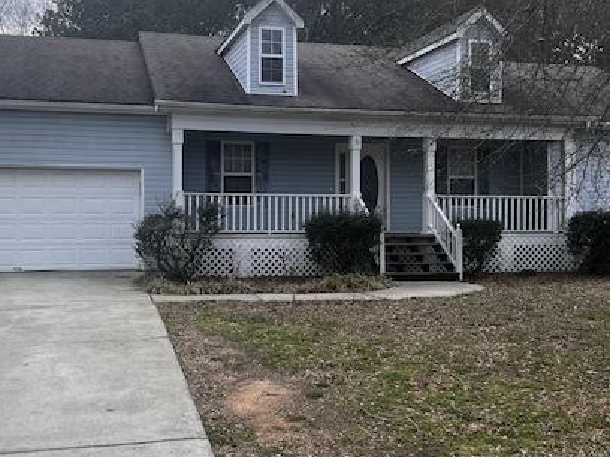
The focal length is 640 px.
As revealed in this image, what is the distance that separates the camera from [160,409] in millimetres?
4646

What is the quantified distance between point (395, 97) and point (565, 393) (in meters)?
9.57

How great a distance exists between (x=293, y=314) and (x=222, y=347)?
7.16ft

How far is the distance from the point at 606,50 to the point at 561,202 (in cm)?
657

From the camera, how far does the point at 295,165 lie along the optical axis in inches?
570

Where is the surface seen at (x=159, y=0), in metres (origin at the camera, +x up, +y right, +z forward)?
(10.50, -6.71, 28.66)

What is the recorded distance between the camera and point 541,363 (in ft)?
20.6

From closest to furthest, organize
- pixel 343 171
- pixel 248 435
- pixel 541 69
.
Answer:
1. pixel 248 435
2. pixel 541 69
3. pixel 343 171

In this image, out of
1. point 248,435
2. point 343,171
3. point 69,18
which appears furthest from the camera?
point 69,18

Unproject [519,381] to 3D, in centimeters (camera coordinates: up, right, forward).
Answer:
(-132, 185, 567)

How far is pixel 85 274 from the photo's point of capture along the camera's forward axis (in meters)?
12.2

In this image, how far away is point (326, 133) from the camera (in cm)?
1309

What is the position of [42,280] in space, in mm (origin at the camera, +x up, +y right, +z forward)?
(-930, -4734, 11224)

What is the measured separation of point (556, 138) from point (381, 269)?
483cm

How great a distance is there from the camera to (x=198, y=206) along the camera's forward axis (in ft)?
38.9

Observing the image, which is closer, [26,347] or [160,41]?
[26,347]

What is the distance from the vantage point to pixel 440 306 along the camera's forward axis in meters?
9.43

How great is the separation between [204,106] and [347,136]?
10.7 feet

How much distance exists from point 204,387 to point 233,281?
6.10 m

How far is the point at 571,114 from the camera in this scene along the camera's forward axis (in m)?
8.07

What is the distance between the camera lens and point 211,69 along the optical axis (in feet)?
46.6

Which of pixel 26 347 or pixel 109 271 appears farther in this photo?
pixel 109 271

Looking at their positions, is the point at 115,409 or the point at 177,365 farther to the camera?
the point at 177,365
